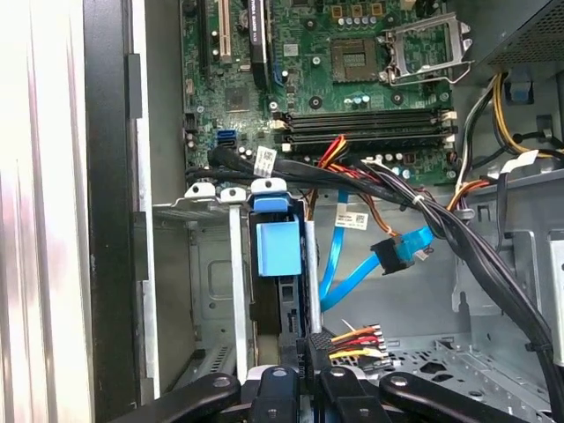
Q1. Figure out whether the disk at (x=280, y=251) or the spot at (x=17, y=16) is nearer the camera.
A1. The disk at (x=280, y=251)

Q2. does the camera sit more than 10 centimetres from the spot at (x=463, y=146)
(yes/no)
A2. Yes

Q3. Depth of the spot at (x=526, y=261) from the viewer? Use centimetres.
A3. 23.5 centimetres

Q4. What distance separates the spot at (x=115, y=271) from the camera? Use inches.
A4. 6.1 inches

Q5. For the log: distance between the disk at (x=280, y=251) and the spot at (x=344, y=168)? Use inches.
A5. 4.7 inches

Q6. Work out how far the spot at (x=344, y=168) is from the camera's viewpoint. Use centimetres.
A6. 26.9 centimetres

